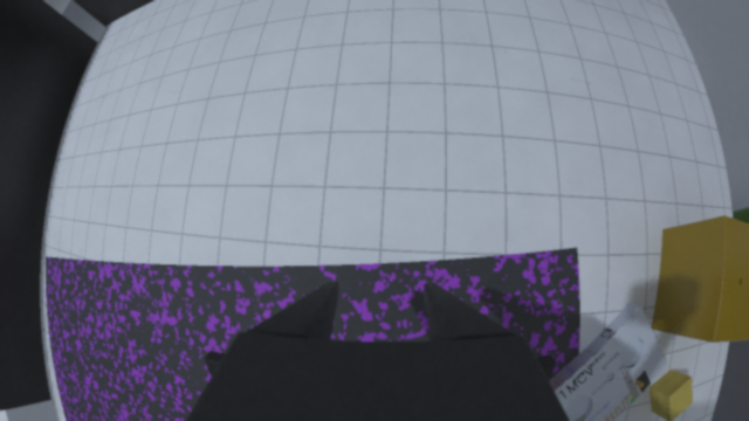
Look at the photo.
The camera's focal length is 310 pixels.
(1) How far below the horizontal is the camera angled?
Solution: 77°.
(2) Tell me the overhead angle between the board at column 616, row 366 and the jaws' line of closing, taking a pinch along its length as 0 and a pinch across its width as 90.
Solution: 36°.
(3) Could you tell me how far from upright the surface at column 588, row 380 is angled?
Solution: 90°.
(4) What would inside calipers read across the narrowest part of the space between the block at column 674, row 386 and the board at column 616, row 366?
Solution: 1.8cm.
